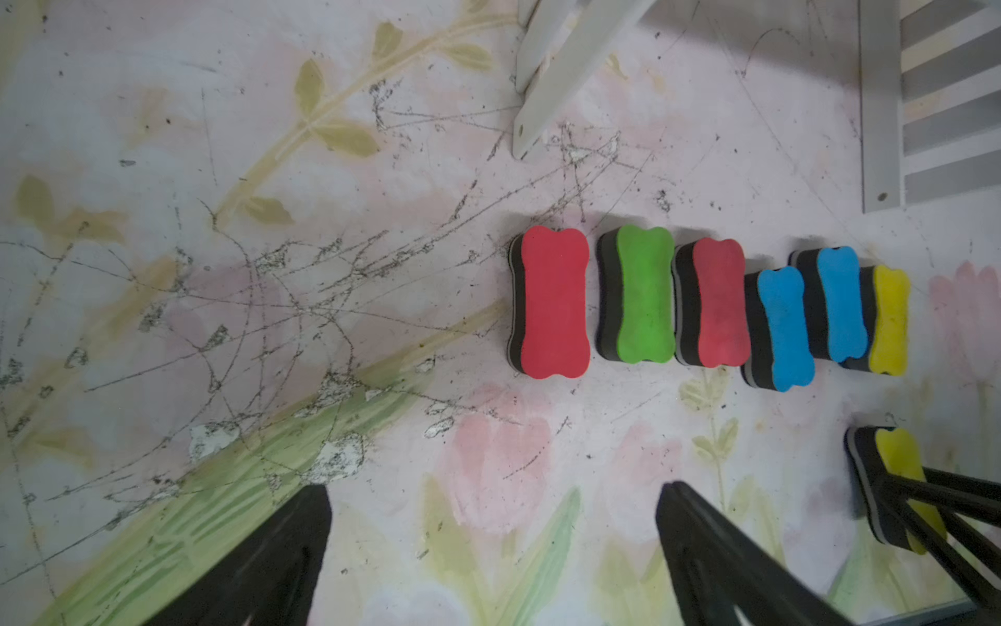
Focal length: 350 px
How wide is the red eraser at (x=550, y=255) where the fingers would close on it?
Options: 1.3 centimetres | 6.0 centimetres | 2.2 centimetres | 3.6 centimetres

3.6 centimetres

Looking at this photo, what's the depth of the red eraser at (x=550, y=255)?
Options: 37.9 centimetres | 25.9 centimetres | 17.7 centimetres

17.7 centimetres

